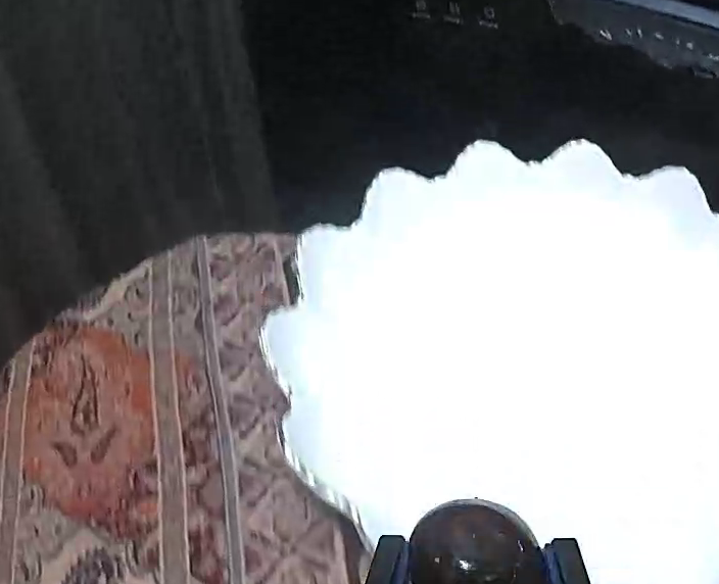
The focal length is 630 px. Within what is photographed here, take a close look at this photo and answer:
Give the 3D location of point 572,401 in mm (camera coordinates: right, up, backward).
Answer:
(111, -56, -311)

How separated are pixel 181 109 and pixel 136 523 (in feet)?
1.341

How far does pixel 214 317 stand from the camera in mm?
390

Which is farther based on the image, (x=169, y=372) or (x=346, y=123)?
(x=346, y=123)

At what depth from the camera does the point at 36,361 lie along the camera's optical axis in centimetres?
38.2

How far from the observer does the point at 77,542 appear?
0.939 feet

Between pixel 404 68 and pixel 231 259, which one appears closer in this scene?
pixel 231 259

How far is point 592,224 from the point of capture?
1.194 ft

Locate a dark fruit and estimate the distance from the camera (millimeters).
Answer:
(474, 570), 103 millimeters

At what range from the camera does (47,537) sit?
29.0cm

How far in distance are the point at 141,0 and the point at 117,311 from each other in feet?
0.901

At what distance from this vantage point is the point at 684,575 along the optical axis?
217 mm

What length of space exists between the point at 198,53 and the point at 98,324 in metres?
0.298

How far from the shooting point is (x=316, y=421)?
0.881 feet

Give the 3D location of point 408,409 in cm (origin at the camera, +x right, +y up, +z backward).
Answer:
(2.4, -6.0, -31.5)

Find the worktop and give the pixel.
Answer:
[96,520]

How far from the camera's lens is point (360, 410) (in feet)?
0.996

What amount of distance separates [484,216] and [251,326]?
154 millimetres

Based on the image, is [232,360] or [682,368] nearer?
[682,368]
